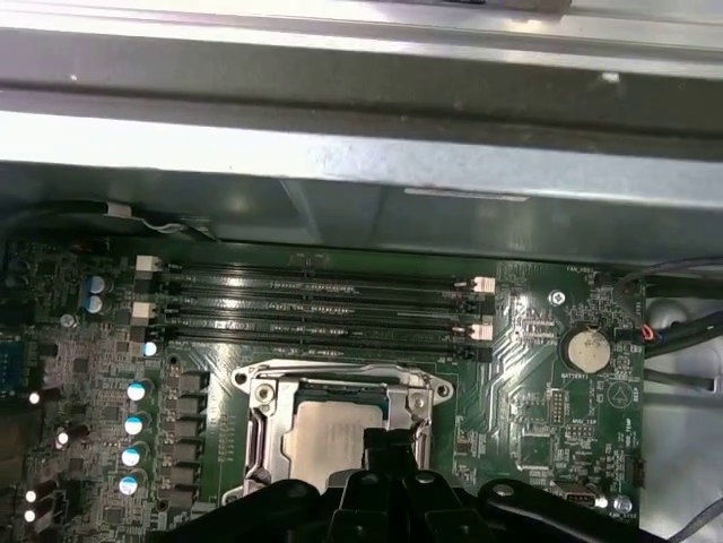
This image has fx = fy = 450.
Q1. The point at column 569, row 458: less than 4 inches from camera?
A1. No

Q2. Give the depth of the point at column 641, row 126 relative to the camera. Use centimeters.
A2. 6.3

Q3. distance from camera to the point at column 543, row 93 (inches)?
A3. 2.5

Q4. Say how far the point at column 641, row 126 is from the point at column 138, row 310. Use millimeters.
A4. 189

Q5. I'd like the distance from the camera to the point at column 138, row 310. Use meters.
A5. 0.191

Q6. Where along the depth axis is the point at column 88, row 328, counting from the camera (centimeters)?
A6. 20.7

